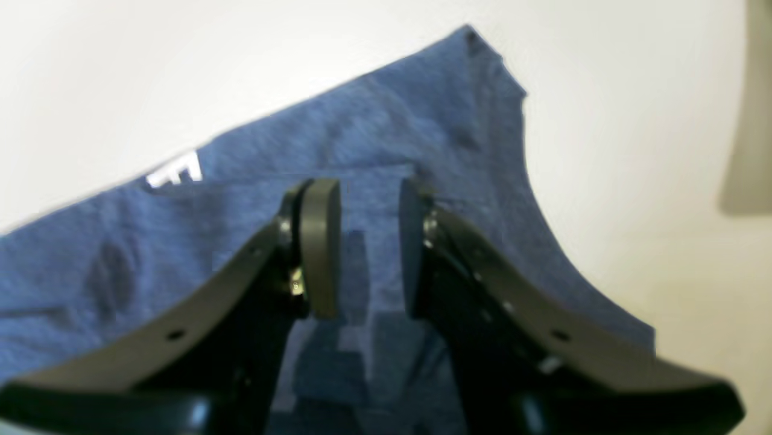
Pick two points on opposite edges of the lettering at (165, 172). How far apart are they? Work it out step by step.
Actual size ≈ 2.9 cm
Opposite edges: (146, 177), (199, 165)
Apparent size = √((199 − 146)² + (177 − 165)²) = 54 px
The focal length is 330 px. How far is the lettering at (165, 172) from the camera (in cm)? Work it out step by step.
Depth = focal length × actual size / apparent size = 330 × 2.9 / 54 = 17.7 cm
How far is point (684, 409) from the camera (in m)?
0.039
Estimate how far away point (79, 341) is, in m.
0.163
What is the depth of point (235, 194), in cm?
16.9
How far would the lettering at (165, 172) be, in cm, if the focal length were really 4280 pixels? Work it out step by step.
Depth = focal length × actual size / apparent size = 4280 × 2.9 / 54 = 229.9 cm
